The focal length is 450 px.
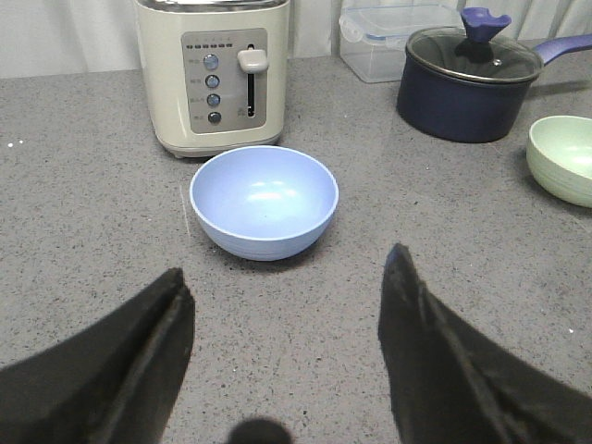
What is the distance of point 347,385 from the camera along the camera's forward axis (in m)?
0.333

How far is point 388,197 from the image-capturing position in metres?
0.498

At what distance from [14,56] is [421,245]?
59.7 cm

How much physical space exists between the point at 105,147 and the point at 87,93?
14.1 cm

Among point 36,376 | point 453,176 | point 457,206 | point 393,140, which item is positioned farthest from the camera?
point 393,140

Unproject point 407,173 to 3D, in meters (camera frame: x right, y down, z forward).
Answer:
(0.130, -0.035, 0.534)

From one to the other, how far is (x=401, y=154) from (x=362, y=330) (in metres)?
0.268

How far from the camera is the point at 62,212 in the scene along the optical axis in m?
0.452

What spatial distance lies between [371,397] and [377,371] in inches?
0.83

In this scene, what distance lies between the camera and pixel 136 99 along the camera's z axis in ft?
2.060

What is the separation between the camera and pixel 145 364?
0.276ft

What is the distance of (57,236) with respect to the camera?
1.401ft

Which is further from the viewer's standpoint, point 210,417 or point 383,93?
point 383,93

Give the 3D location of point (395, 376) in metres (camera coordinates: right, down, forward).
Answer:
(0.023, 0.040, 0.105)

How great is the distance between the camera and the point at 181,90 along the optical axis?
457 mm

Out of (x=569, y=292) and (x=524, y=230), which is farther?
(x=524, y=230)

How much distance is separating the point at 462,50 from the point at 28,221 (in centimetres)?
53.3

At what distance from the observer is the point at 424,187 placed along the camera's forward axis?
0.516 meters

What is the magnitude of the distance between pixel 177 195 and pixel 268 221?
4.23 inches

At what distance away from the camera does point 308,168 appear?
1.480ft

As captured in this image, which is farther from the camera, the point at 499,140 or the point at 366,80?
the point at 366,80

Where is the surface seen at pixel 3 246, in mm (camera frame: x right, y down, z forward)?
(-264, 39, 414)

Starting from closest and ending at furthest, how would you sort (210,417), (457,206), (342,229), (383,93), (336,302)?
(210,417), (336,302), (342,229), (457,206), (383,93)
